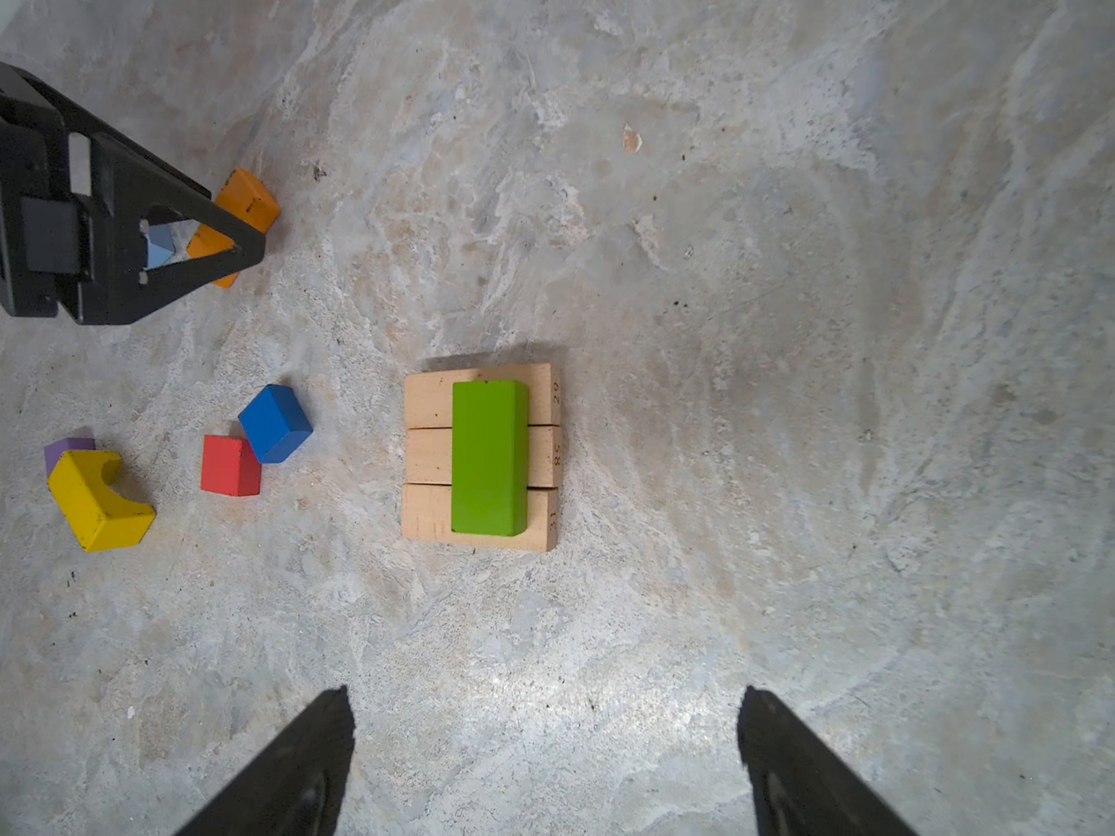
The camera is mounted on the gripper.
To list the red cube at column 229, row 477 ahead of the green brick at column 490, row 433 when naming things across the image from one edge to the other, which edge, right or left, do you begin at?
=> left
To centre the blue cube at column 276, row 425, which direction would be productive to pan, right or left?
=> left
